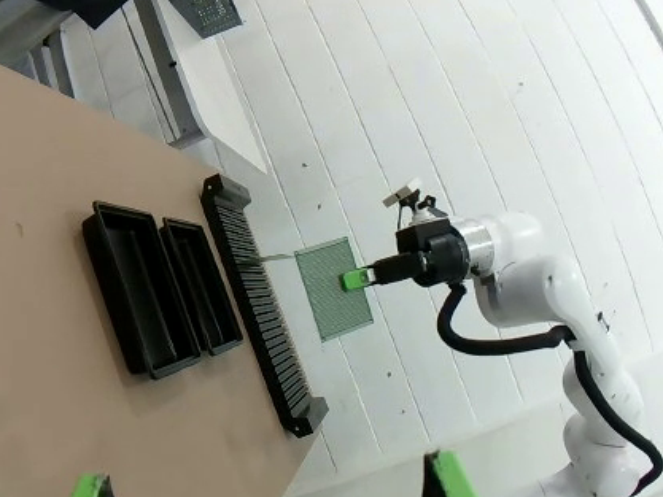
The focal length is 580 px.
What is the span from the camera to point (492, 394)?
203.0 cm

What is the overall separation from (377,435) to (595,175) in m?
1.304

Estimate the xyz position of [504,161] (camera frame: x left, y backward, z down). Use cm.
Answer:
(-66.1, -211.3, -33.8)

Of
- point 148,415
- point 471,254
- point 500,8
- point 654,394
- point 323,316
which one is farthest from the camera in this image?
point 500,8

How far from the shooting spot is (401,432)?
207.3 centimetres

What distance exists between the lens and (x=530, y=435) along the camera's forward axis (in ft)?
6.492

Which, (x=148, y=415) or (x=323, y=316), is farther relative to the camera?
(x=323, y=316)

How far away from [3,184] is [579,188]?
6.710 ft

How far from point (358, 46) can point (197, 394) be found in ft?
6.099

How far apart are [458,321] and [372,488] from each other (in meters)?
0.714

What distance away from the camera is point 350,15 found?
2.229 m

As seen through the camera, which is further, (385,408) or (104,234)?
(385,408)

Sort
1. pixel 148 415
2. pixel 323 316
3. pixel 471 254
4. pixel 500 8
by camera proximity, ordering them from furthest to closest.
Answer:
1. pixel 500 8
2. pixel 471 254
3. pixel 323 316
4. pixel 148 415

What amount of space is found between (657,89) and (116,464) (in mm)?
2335

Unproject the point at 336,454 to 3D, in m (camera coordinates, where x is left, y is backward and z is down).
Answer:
(-0.026, -2.106, 0.790)

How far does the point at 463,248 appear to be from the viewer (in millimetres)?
774

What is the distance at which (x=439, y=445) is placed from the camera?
6.728 ft

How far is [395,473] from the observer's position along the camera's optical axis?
204.9cm

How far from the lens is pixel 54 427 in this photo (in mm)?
389

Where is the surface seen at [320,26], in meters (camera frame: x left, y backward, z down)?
(0.034, -2.246, -0.916)

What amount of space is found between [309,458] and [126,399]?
5.746 ft

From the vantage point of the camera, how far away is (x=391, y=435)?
207.9cm

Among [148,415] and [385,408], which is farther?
[385,408]
